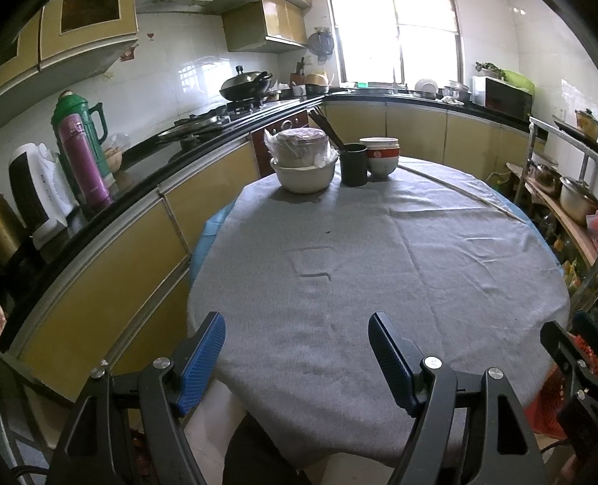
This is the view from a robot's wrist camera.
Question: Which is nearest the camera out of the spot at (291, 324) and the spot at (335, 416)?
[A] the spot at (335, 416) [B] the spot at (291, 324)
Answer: [A]

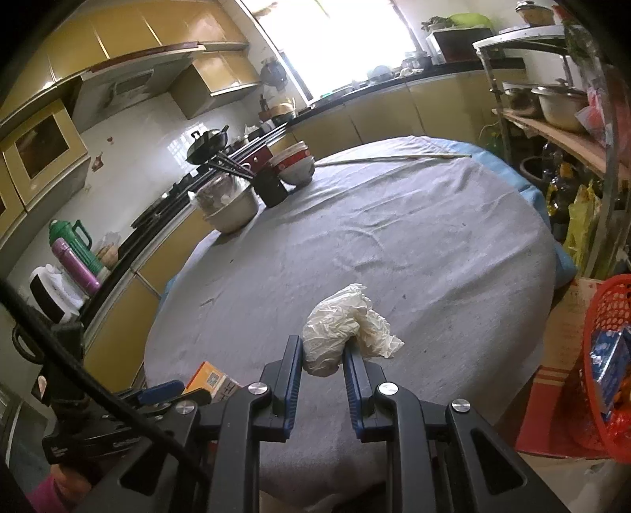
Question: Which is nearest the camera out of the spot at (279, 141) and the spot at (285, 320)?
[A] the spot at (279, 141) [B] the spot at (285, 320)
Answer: [B]

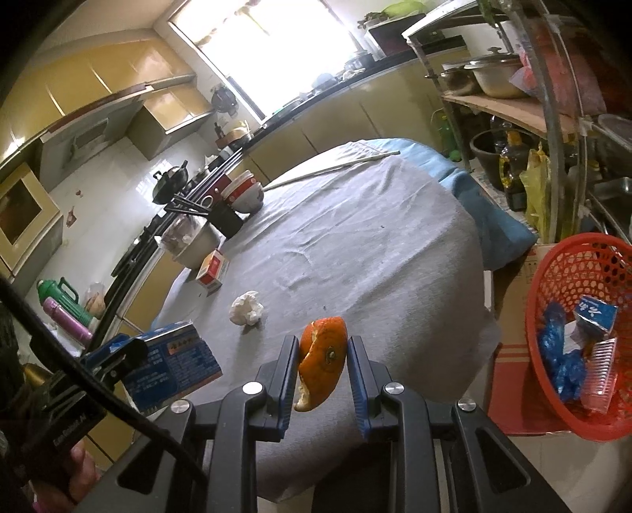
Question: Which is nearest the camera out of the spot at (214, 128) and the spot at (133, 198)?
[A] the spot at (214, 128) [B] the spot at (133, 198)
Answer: [B]

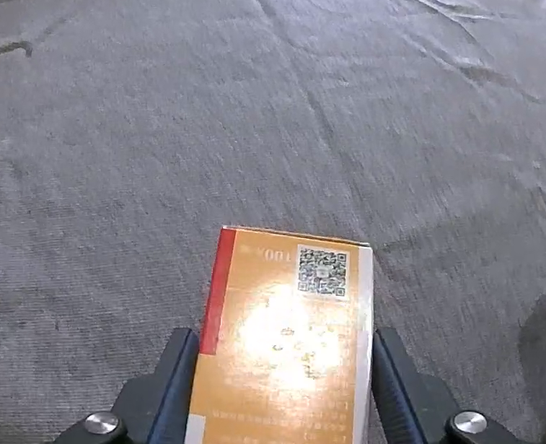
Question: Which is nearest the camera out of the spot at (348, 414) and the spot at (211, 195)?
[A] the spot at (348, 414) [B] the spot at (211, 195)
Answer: [A]

